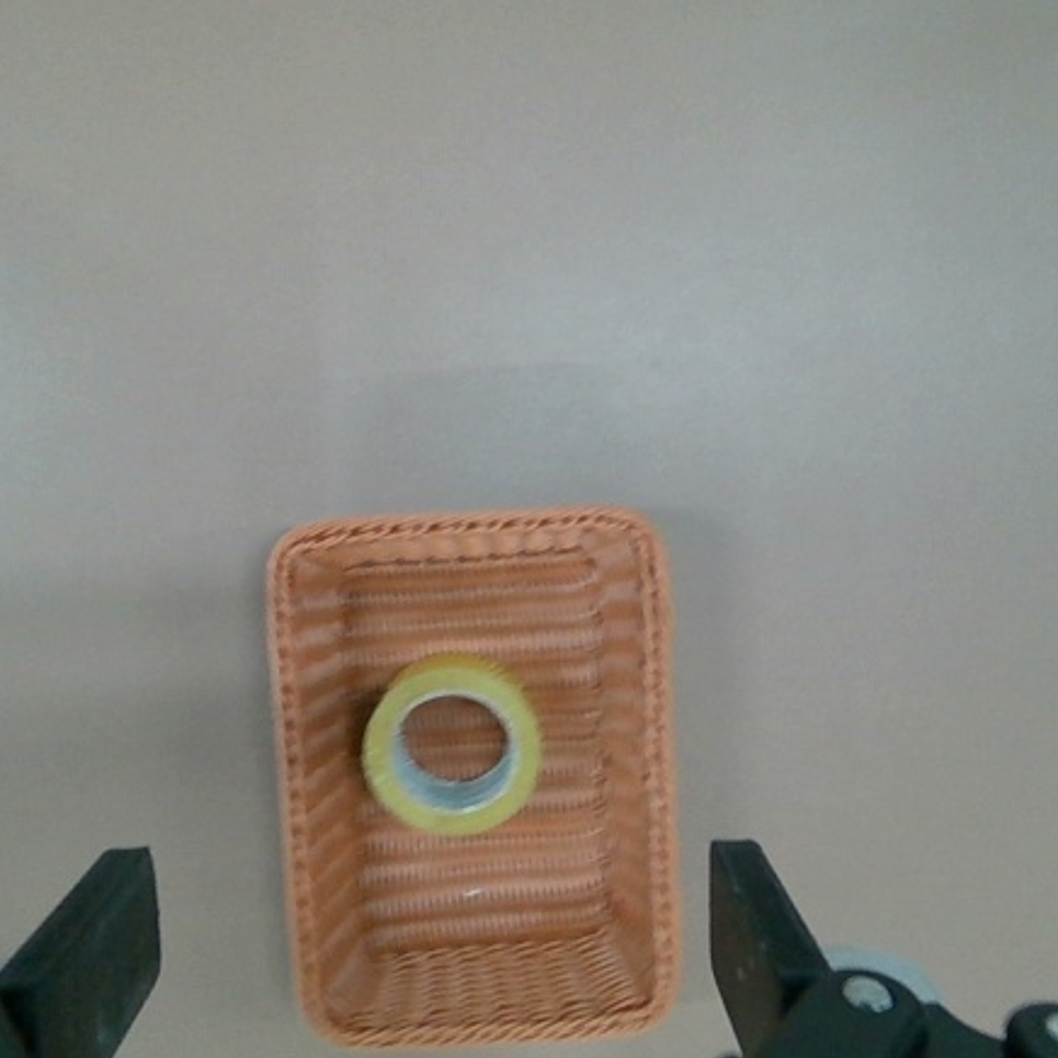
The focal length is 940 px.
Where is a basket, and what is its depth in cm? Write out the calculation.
Position in the image: (530, 928)
Opposite edges: (465, 516), (489, 1042)
Apparent size = √((489 − 465)² + (1042 − 516)²) = 527 px
Actual size ≈ 33.5 cm
Distance from the camera = focal length × actual size ÷ apparent size = 940 × 33.5 ÷ 527 = 59.8 cm
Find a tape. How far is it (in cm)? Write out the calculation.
Position in the image: (423, 799)
Opposite edges: (451, 653), (451, 833)
Apparent size = 833 − 653 = 180 px
Actual size ≈ 11.4 cm
Distance from the camera = focal length × actual size ÷ apparent size = 940 × 11.4 ÷ 180 = 59.5 cm
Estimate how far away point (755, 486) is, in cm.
62.1
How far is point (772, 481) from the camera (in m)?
0.621
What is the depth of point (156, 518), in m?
0.627
